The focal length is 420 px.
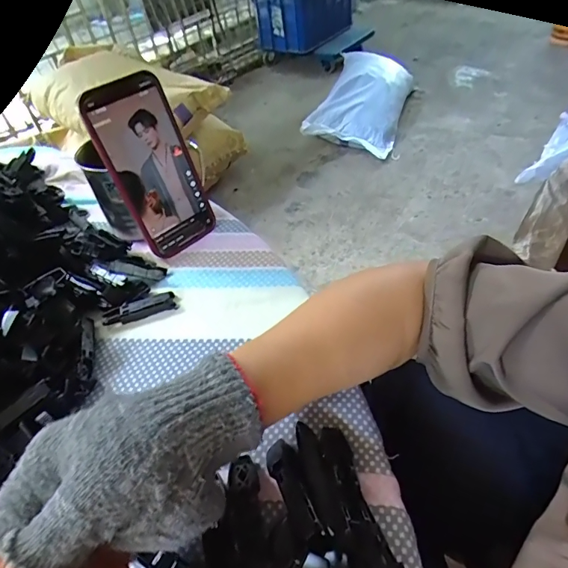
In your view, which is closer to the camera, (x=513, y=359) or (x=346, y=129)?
(x=513, y=359)

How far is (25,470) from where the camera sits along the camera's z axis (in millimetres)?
190

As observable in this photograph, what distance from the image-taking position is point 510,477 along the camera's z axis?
12.77 inches

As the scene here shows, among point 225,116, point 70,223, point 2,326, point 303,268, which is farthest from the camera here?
point 225,116

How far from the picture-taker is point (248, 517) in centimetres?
24.6

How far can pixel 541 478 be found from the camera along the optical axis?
0.316m

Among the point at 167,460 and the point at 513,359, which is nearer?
the point at 167,460

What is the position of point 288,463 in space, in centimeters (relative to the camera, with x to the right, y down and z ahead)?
(0.3, 11.1, 25.9)

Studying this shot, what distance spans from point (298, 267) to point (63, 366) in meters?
1.266

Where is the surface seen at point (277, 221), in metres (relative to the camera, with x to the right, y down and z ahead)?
(-0.027, -0.269, 1.798)

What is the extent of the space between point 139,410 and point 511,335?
211 millimetres

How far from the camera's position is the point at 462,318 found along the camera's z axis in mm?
270

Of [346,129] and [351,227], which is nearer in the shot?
[351,227]

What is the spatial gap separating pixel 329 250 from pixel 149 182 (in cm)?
124.4

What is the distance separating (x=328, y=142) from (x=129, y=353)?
1.963 m

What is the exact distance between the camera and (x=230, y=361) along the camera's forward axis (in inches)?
8.83

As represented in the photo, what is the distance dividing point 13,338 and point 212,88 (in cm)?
164.0

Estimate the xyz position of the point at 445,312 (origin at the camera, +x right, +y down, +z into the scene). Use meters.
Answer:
(0.108, 0.019, 0.279)

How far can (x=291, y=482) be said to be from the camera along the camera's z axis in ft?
0.817

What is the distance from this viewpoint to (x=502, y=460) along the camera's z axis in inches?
12.70

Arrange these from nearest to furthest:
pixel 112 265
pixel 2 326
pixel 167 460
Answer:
1. pixel 167 460
2. pixel 2 326
3. pixel 112 265

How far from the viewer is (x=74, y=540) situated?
16.6 centimetres

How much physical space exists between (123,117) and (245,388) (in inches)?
10.81
